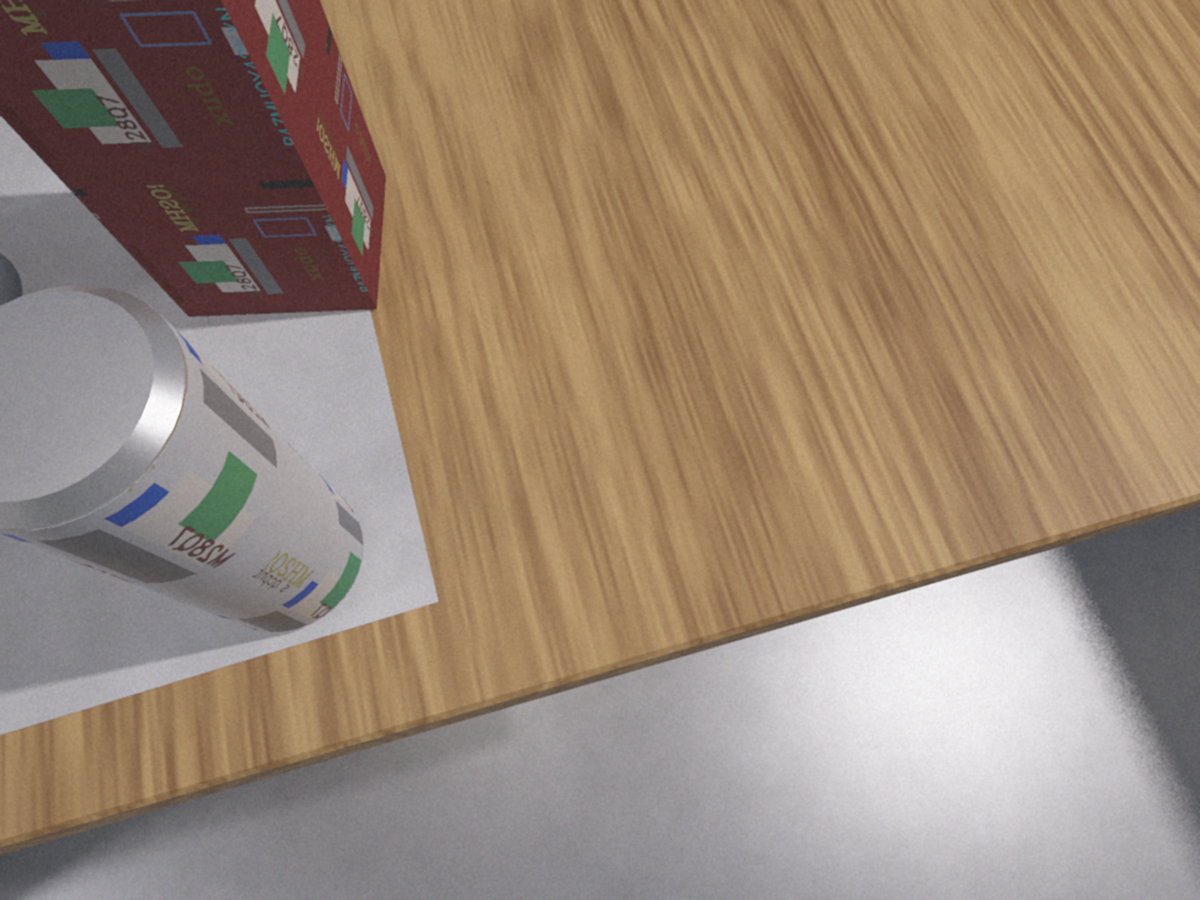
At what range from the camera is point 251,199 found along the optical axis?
0.251 m

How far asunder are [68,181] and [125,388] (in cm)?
13.0

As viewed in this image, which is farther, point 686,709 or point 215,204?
point 686,709

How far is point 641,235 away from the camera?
0.327m

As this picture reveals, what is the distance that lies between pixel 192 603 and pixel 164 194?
0.127 m

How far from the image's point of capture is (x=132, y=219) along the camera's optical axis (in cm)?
25.8

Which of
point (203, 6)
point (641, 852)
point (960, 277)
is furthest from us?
point (641, 852)

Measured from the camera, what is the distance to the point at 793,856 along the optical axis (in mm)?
916

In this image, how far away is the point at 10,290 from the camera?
311mm

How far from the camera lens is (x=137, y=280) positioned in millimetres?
320

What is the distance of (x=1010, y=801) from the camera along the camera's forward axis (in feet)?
3.068

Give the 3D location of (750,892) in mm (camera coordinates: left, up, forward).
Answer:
(-170, -501, 903)

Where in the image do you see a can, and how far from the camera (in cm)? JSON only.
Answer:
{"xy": [160, 466], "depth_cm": 15.5}

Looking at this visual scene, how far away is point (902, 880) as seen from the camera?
90.6 cm

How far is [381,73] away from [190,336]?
0.148 meters

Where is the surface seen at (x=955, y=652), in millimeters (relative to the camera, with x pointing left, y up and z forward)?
(-445, -254, 998)

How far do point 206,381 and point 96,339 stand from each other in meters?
0.021

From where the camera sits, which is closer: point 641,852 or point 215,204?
point 215,204
